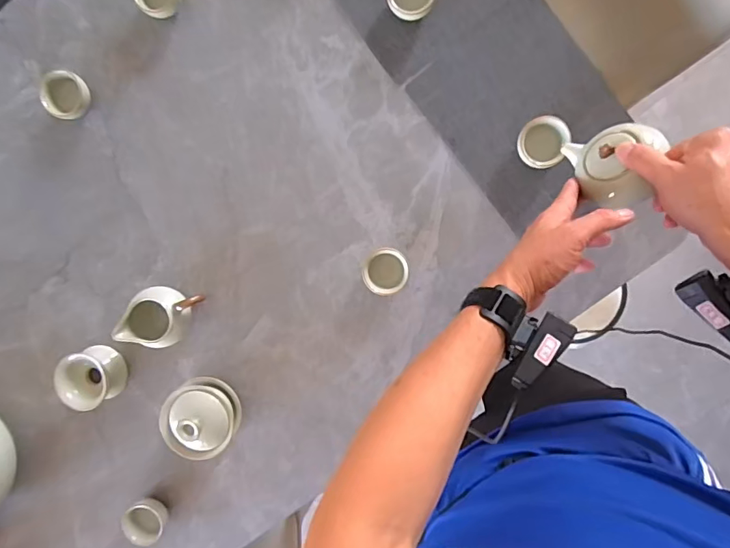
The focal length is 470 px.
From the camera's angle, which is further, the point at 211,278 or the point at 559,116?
the point at 211,278

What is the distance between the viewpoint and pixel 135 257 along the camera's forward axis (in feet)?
2.101

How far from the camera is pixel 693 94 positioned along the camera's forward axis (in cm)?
123.3

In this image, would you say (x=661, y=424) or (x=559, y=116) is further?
(x=559, y=116)

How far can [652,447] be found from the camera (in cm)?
44.2

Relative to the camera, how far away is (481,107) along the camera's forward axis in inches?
23.28

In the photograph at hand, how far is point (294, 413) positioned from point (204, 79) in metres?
0.466

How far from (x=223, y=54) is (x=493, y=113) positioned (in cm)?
36.1

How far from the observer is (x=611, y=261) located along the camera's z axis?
60.5 cm

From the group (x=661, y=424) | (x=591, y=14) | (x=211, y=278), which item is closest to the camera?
(x=661, y=424)

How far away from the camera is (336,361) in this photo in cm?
63.9

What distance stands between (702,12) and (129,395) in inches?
36.12

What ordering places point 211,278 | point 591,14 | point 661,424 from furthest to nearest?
point 591,14 > point 211,278 > point 661,424

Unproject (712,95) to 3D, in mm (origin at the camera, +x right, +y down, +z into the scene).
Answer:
(915, -471, 1234)

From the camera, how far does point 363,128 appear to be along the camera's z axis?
24.07 inches

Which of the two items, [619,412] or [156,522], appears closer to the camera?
[619,412]

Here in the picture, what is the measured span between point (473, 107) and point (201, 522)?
0.679 meters

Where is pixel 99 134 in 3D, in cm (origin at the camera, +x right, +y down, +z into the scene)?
(-36.1, -18.9, 63.5)

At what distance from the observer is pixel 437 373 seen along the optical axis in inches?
14.25

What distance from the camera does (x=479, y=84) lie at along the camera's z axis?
1.926 ft

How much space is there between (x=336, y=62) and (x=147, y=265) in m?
0.374

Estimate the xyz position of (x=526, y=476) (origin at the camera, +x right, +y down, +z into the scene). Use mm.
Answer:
(137, 173, 399)

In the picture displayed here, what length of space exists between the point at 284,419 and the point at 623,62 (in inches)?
29.00
